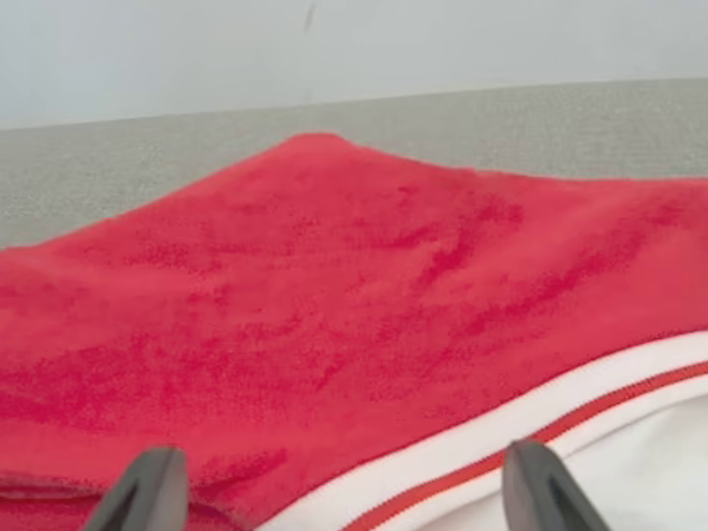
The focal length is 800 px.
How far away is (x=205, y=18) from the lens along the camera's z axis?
648mm

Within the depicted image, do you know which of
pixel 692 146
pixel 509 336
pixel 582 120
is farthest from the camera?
pixel 582 120

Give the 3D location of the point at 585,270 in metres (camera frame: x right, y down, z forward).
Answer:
(0.060, 0.001, 0.209)

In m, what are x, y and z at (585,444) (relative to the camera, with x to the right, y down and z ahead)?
(0.052, 0.039, 0.173)

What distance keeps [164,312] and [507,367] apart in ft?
0.275

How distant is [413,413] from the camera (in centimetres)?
18.2

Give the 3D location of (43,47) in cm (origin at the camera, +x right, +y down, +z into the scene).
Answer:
(-24.3, -16.6, 67.6)

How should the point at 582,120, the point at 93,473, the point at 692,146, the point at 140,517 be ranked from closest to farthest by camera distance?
1. the point at 140,517
2. the point at 93,473
3. the point at 692,146
4. the point at 582,120

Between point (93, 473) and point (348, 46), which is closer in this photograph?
point (93, 473)

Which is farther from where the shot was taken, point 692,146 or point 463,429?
point 692,146

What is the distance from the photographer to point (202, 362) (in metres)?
0.190

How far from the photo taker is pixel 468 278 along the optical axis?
0.208m

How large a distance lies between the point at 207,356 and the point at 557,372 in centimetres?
8.4

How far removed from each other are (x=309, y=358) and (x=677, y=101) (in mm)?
284

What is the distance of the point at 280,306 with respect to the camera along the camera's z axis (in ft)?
0.645

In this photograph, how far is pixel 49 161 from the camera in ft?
1.362

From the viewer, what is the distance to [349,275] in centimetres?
20.5

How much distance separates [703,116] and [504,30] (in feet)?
0.890

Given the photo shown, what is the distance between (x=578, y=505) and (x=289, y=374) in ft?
0.341

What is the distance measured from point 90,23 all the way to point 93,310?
1.706 feet

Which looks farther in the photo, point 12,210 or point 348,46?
point 348,46

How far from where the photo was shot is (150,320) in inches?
7.70

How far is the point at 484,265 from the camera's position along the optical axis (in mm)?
212
